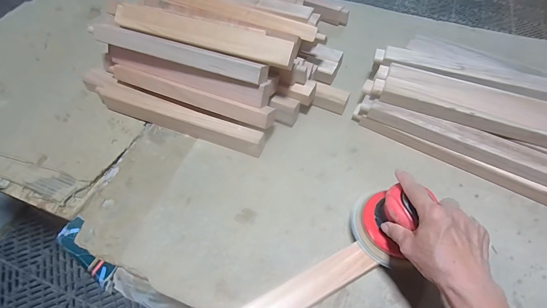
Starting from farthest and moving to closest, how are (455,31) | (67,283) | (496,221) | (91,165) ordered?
(67,283)
(455,31)
(91,165)
(496,221)

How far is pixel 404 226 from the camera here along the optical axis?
1.226ft

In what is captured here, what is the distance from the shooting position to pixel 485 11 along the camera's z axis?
2076 mm

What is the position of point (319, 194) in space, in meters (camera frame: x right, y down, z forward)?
(0.076, 0.067, 0.509)

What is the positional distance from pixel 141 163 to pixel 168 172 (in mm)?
57

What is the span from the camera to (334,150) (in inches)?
22.00

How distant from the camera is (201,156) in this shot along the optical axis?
1.812ft

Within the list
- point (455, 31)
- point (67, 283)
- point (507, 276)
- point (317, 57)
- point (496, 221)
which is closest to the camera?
point (507, 276)

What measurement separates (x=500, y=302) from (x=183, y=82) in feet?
1.730

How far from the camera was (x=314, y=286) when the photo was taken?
1.313ft

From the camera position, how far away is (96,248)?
461 millimetres

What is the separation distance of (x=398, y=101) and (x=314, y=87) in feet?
0.485

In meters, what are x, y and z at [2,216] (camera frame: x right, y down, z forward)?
(-1.137, 0.264, 1.282)

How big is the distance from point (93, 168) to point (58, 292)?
909 mm

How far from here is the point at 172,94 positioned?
0.566 m

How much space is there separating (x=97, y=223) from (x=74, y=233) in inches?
1.48

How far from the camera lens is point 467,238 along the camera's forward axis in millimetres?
317

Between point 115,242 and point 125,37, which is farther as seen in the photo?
point 125,37

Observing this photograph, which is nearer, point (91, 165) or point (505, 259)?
point (505, 259)

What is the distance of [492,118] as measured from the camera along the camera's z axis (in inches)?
19.29

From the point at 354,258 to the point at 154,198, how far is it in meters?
0.326

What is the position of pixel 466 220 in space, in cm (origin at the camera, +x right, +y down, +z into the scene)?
(20.7, 7.2, 32.8)
